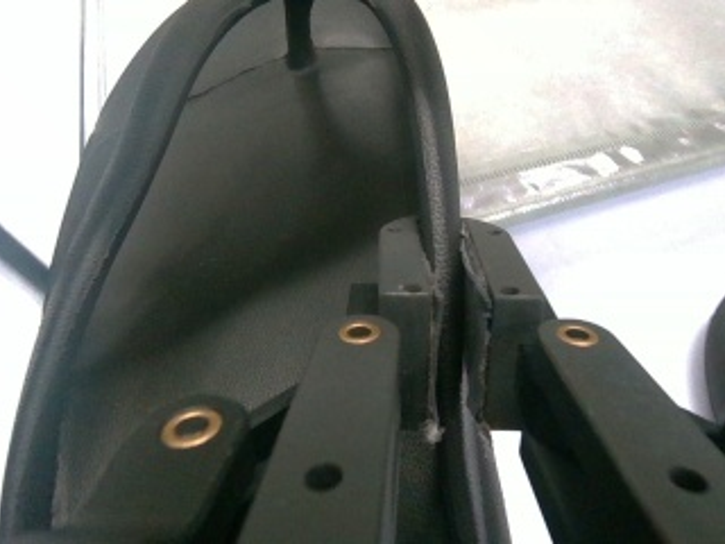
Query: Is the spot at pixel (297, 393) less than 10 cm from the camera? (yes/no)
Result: yes
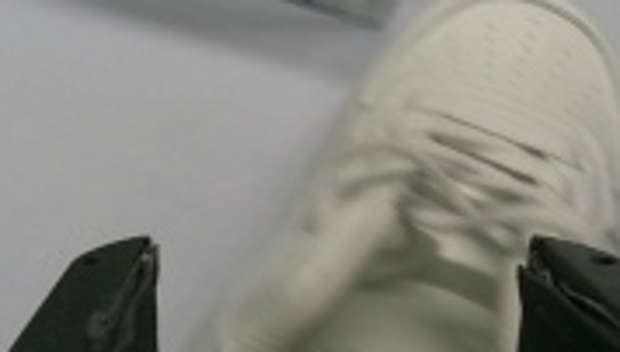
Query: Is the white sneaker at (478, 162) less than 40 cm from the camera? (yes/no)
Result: yes
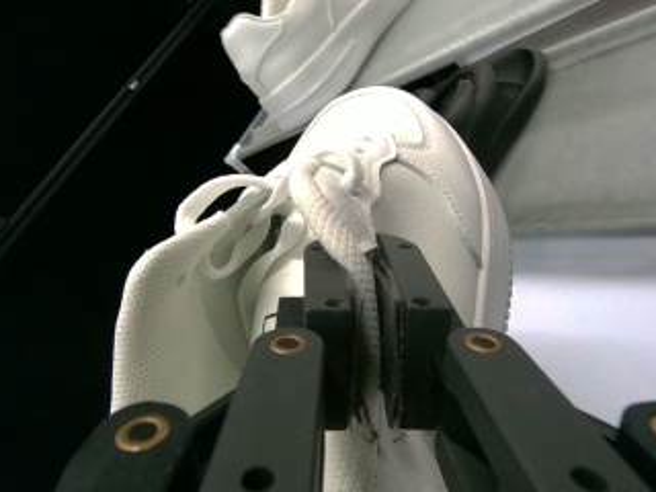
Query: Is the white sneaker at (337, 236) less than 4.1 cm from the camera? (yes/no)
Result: no
